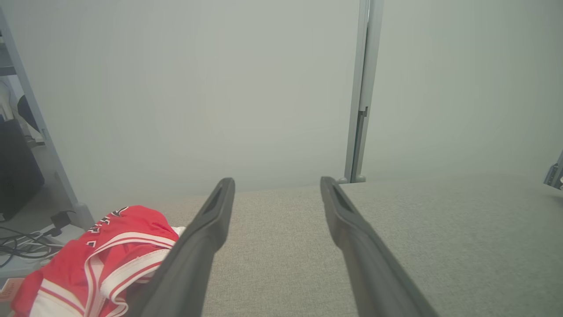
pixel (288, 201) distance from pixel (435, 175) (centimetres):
74.4
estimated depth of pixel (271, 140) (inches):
29.0
